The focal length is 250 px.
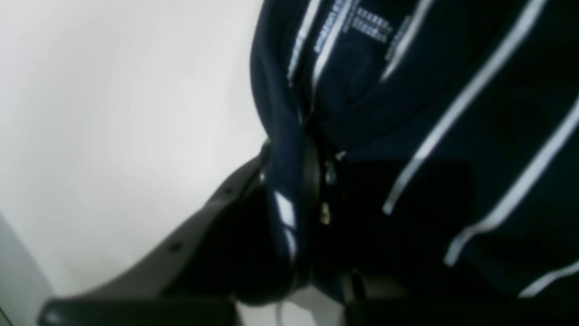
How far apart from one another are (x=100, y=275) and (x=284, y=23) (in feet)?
0.64

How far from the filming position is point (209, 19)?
0.11m

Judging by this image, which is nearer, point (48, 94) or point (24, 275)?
point (48, 94)

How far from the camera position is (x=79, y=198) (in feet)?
0.51

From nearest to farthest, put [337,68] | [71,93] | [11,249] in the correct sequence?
1. [337,68]
2. [71,93]
3. [11,249]

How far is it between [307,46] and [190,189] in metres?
0.09

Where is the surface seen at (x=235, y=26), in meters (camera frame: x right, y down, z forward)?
(-0.023, -0.058, 0.106)

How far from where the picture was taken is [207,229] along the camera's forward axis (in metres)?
0.07

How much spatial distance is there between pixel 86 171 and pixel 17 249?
0.13 metres

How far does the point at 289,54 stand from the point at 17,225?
0.25 m

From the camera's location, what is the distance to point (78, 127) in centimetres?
14.3

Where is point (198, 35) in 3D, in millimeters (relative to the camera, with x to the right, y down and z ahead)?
(-41, -57, 111)

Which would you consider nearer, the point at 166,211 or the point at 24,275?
the point at 166,211

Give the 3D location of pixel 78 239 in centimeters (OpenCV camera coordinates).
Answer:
(-14.3, 5.2, 16.7)

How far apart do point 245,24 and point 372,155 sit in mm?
78

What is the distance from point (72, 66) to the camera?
0.13 meters

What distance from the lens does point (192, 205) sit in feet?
0.43

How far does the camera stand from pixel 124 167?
13.8 cm

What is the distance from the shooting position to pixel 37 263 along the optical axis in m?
0.19

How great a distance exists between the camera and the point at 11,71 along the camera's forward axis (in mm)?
153

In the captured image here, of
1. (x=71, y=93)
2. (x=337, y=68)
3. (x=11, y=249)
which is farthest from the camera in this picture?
(x=11, y=249)

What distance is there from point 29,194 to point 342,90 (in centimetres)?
22.7
